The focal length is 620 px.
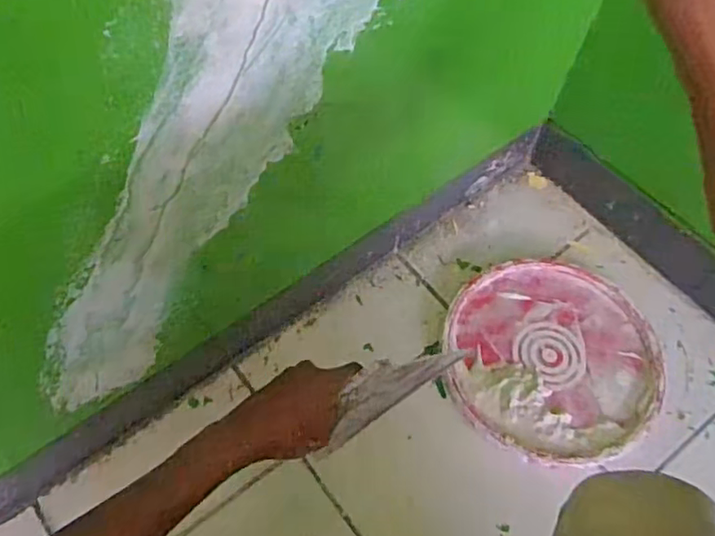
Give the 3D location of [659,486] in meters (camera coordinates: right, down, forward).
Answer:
(0.206, 0.150, 0.441)

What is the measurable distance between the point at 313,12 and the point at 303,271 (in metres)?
0.429

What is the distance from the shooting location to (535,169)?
102.6 centimetres

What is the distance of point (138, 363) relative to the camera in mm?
681

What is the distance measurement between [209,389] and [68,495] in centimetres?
21.7

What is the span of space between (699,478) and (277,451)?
0.534m

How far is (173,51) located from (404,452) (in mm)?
583

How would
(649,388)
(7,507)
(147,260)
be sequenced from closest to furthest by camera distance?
(147,260), (7,507), (649,388)

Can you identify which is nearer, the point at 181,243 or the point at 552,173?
the point at 181,243

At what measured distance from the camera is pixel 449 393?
835 millimetres

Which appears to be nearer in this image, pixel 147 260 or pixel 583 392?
pixel 147 260

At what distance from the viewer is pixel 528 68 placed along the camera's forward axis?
0.909m

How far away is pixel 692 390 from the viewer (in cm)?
87.0

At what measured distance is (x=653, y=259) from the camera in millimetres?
975

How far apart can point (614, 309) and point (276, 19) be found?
66.5 cm

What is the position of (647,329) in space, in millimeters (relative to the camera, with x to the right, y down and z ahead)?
(398, 85, 885)

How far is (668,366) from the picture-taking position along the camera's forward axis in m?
0.875

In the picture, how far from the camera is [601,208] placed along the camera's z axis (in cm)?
100.5

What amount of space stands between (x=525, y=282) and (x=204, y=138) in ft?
1.873

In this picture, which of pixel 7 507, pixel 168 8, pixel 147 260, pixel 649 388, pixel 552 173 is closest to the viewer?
pixel 168 8

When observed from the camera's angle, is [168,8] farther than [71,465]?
No

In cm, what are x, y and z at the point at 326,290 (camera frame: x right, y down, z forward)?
(-4.4, 3.1, 87.1)

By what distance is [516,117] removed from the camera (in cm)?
94.0
